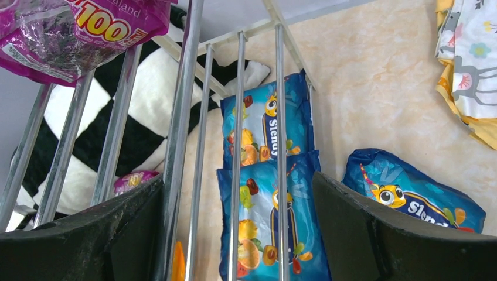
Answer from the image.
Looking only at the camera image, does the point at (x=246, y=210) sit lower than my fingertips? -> Yes.
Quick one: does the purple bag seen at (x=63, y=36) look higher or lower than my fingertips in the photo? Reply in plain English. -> In the photo, the purple bag seen at (x=63, y=36) appears higher than the fingertips.
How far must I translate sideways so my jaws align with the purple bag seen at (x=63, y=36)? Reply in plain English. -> I'd say 0.115 m to the left.
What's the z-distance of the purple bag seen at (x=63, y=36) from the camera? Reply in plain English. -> It's roughly 0.160 m from the lens.
